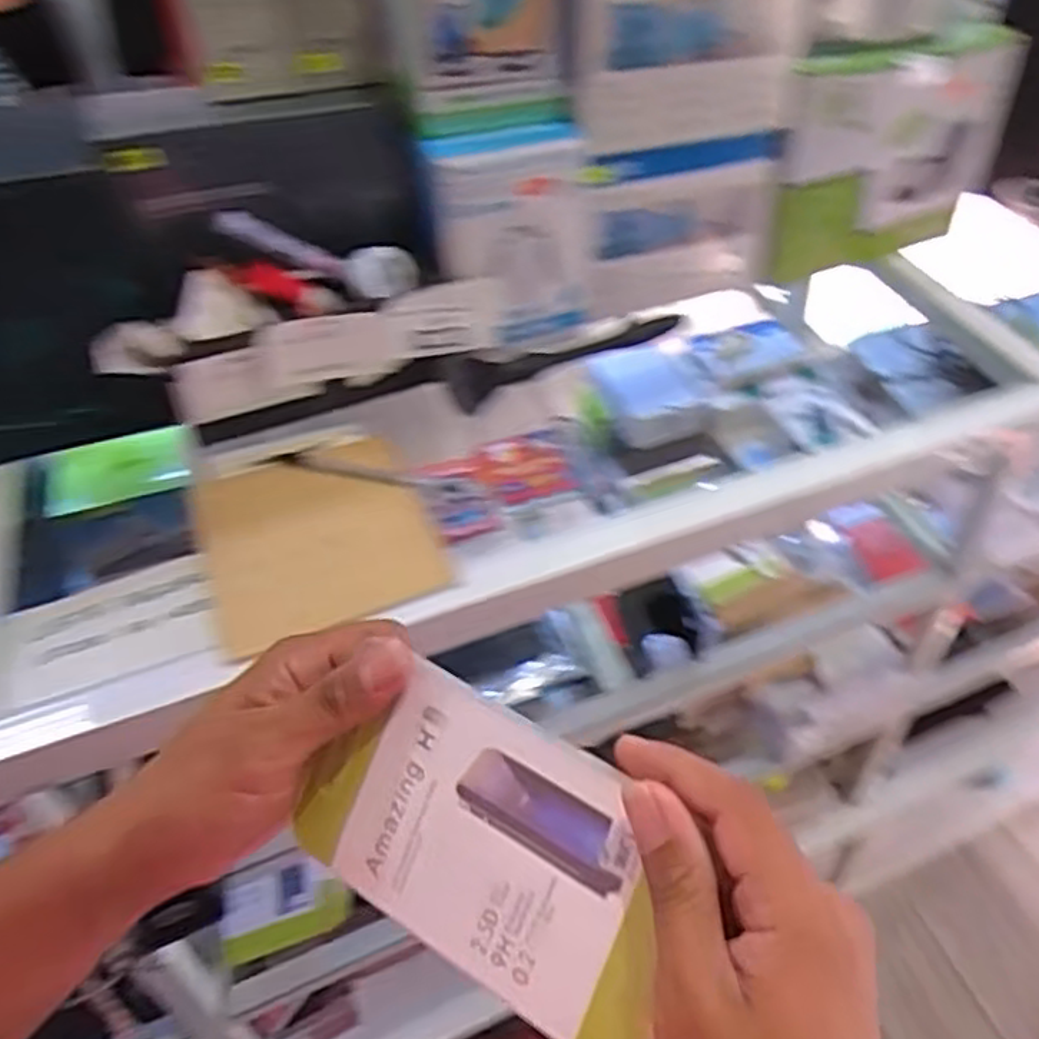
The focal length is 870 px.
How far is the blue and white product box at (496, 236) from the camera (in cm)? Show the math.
Edge pixels: (509, 127), (507, 344)
True span ≈ 16.8 cm
Span in pixels = √((509 - 507)² + (344 - 127)²) = 217 px
Depth = focal length · true span / span in pixels = 870 · 16.8 / 217 = 67.4 cm
